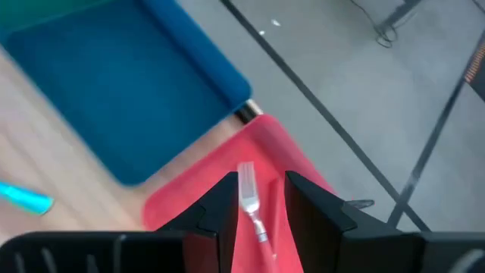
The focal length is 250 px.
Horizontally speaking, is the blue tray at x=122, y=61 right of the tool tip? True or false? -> False.
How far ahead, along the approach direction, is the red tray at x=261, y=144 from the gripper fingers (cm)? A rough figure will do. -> Approx. 22 centimeters.
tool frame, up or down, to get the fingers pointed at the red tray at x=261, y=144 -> Shift down.
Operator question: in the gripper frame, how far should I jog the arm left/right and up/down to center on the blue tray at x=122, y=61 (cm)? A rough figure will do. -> Go 17 centimeters left and 4 centimeters up.
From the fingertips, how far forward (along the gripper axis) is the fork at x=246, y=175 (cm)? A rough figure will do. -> That'd be 19 centimeters.
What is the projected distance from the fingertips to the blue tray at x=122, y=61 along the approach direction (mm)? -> 241 millimeters forward.
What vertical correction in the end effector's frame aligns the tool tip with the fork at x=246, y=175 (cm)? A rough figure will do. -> Shift 11 centimeters down.
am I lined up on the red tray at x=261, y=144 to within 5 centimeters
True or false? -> False.
